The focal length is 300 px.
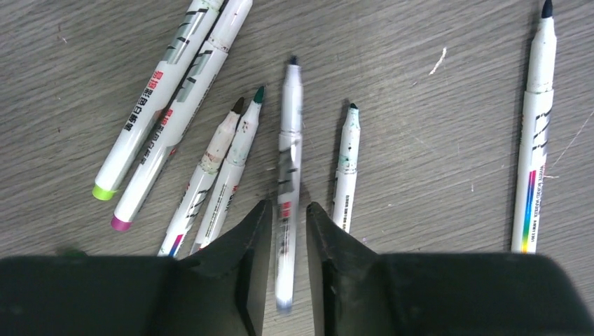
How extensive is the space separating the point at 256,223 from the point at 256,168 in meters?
0.042

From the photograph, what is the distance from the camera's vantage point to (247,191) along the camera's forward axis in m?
0.151

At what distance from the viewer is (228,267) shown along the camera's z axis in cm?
7.0

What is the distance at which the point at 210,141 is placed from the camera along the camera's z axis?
0.135m

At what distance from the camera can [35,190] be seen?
146 mm

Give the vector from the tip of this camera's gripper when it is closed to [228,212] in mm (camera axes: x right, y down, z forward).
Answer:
(-30, 3, 6)

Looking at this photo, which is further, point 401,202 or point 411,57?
point 401,202

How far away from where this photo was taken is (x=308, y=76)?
0.131 metres

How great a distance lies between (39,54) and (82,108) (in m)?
0.025

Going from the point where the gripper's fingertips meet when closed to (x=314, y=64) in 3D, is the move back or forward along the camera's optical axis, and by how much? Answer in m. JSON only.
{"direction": "back", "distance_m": 0.020}

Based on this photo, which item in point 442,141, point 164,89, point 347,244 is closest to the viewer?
point 347,244

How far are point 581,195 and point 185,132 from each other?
20.7 cm

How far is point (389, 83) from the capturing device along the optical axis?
0.133 m

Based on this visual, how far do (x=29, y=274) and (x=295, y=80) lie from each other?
4.33 inches

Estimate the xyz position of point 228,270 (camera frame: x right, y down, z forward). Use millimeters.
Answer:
(-14, 21, 65)

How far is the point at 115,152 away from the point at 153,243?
0.056 m

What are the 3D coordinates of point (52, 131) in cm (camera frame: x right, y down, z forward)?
(-10.9, -1.8, 13.6)

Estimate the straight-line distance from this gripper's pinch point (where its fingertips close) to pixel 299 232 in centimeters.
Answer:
1.9

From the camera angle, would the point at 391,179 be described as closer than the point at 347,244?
No

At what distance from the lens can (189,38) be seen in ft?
0.376

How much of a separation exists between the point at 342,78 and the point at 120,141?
0.099 m

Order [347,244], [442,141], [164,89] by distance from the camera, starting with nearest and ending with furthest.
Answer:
1. [347,244]
2. [164,89]
3. [442,141]

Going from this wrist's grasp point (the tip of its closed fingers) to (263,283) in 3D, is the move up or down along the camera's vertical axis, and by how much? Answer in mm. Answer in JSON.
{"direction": "down", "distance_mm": 27}

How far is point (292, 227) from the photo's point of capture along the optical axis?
146mm

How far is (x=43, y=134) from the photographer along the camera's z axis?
0.446ft

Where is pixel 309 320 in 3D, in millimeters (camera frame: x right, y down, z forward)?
(10, 92, 188)
